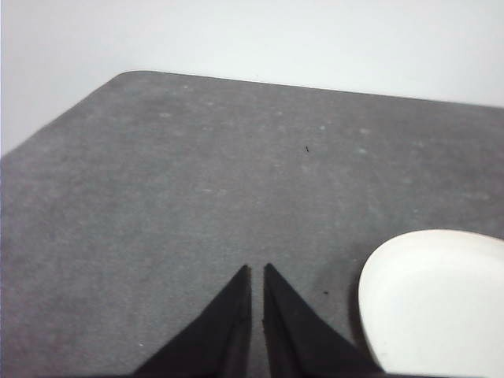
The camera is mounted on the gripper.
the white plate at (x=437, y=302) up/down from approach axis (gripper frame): Down by 10.8 centimeters.
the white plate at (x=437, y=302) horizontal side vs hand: Right.
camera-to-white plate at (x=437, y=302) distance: 27.7 centimeters.
